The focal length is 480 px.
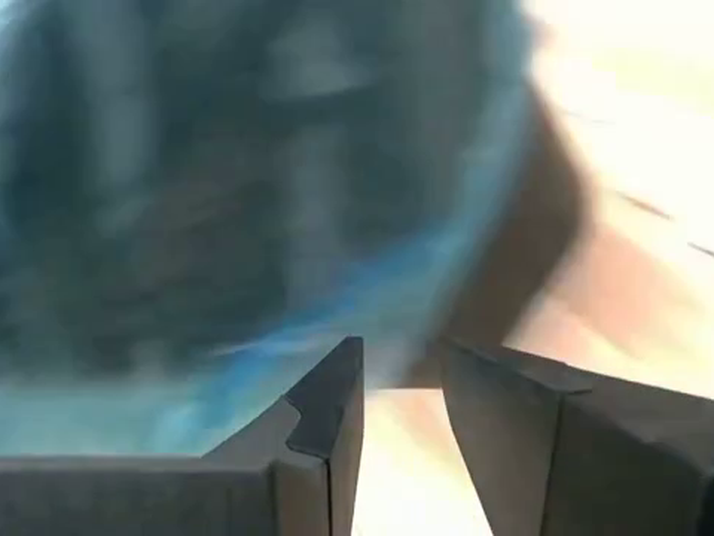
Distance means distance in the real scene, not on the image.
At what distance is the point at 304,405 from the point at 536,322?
0.659 ft

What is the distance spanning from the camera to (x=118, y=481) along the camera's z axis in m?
0.034

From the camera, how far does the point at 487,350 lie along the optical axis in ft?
0.304

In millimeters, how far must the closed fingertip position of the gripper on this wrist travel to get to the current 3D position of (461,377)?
20

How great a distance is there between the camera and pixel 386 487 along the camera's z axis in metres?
0.275

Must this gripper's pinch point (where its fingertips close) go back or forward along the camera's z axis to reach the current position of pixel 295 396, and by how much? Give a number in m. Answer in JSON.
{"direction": "back", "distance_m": 0.036}

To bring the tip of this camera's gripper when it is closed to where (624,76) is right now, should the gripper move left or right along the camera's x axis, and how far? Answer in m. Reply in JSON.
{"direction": "right", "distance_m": 0.131}

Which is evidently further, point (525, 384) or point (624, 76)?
point (624, 76)

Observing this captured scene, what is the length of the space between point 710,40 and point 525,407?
0.817ft

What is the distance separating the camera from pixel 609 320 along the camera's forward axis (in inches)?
8.64

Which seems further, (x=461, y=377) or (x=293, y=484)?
(x=461, y=377)

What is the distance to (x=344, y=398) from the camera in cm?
7.2

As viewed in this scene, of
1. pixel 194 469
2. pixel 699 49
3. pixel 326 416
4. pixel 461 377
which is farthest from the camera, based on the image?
pixel 699 49

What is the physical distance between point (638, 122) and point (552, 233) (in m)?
0.068

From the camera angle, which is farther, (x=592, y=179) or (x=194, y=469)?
(x=592, y=179)

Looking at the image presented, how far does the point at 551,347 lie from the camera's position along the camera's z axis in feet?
0.771

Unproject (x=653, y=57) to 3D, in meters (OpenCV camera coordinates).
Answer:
(0.152, -0.108, 0.245)

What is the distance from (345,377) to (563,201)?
21.3cm

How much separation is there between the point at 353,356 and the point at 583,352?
0.558 feet

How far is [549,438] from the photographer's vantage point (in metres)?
0.064

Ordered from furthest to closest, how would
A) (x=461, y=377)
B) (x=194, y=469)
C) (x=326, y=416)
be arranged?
(x=461, y=377)
(x=326, y=416)
(x=194, y=469)

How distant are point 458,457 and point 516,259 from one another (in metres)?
0.109

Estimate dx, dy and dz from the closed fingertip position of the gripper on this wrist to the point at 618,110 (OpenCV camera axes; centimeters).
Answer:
(12.6, -10.1, 14.1)

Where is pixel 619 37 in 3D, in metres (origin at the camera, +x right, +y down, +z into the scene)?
(0.144, -0.126, 0.263)

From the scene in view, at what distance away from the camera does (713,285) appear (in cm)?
19.6

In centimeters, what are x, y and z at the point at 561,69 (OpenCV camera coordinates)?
(12.1, -11.7, 28.3)

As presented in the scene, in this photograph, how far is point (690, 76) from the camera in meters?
0.229
